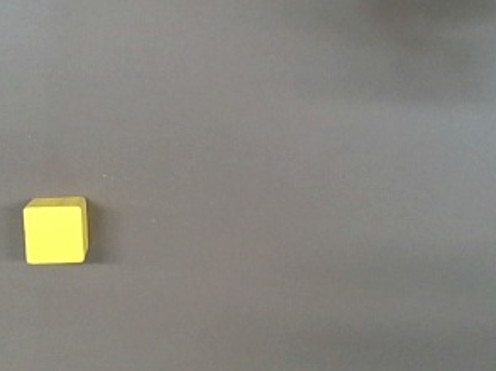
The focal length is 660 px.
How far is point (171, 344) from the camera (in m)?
0.619
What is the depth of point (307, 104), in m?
0.585
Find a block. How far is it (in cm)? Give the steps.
Pixel: (55, 221)
Endpoints: (24, 230), (87, 230)
Size in pixels = 87 - 24 = 63 px
Physical size ≈ 5.3 cm
Depth = focal length × physical size / size in pixels = 660 × 5.3 / 63 = 55.5 cm
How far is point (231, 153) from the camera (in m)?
0.593
